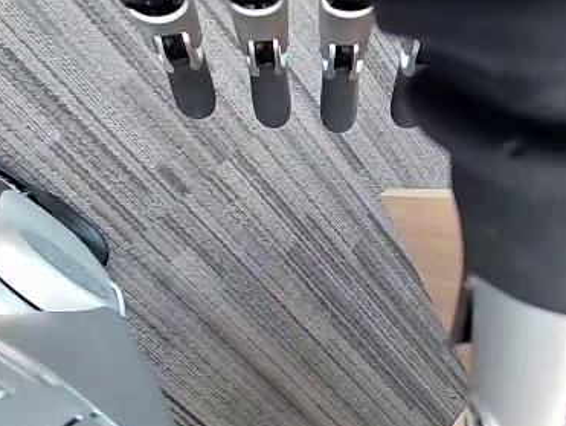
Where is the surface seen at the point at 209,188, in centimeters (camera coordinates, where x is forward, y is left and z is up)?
(60.8, 9.4, 3.2)

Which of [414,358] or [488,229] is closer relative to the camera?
[488,229]

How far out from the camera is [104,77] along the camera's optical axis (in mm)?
552

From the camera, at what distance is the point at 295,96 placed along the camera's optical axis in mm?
645

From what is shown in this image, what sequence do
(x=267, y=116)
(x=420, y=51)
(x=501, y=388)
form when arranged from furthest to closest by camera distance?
1. (x=267, y=116)
2. (x=501, y=388)
3. (x=420, y=51)

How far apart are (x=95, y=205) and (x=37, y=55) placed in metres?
0.17

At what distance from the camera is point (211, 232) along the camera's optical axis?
2.010ft

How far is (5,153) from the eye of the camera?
1.711ft

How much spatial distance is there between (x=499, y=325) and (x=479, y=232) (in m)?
0.02

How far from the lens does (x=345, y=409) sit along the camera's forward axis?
2.337 feet

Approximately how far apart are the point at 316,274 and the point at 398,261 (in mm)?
150

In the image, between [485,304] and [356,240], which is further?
[356,240]

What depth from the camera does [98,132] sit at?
0.56 metres

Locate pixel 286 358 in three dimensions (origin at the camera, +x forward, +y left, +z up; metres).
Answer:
(0.667, -0.006, -0.208)

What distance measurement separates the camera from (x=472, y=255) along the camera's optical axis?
0.07 metres

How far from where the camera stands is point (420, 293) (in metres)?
0.76

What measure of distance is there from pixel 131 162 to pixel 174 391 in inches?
11.65

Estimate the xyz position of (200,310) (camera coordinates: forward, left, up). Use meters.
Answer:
(0.614, 0.106, -0.127)

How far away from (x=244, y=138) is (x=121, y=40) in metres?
0.18

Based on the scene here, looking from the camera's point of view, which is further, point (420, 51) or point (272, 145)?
point (272, 145)

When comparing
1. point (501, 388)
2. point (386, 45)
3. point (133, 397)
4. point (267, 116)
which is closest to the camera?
point (501, 388)

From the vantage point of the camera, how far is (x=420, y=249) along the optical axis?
0.63 metres

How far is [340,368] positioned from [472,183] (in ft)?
2.26
